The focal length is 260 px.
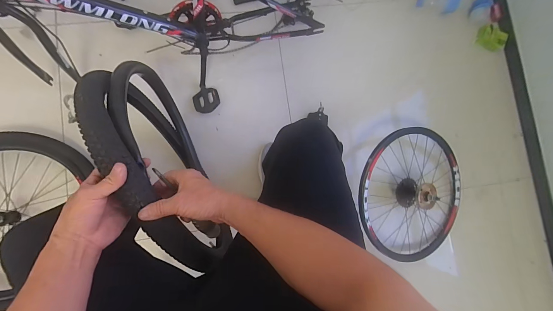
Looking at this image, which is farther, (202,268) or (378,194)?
(378,194)

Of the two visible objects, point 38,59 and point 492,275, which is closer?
point 38,59

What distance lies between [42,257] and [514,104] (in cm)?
126.4

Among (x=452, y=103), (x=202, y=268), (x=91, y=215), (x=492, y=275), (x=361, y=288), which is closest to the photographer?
(x=361, y=288)

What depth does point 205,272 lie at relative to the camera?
51.5 cm

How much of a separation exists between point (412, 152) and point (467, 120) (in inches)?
13.48

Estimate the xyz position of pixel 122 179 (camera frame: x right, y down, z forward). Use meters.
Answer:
(-0.226, 0.036, 0.381)

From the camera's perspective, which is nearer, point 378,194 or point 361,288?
point 361,288

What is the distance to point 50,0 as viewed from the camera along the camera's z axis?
60.1cm

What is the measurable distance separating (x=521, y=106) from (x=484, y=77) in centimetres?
16.3

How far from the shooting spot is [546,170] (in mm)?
914

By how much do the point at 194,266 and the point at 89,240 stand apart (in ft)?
0.699

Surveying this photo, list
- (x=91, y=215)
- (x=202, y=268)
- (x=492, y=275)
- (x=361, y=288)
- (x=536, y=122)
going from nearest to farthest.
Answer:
(x=361, y=288) → (x=91, y=215) → (x=202, y=268) → (x=536, y=122) → (x=492, y=275)

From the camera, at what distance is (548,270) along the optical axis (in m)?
0.920

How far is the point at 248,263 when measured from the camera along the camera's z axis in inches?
20.10

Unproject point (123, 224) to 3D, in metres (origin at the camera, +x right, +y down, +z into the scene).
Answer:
(-0.243, 0.109, 0.413)

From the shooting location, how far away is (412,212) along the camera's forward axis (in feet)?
2.906

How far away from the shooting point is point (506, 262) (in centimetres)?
105.8

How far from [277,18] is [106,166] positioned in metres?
0.853

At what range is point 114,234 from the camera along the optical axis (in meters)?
0.392

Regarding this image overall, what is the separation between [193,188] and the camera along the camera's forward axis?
1.284ft

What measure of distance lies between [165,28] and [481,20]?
1.131 m

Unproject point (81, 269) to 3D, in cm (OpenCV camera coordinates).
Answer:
(-25.8, 15.1, 34.3)
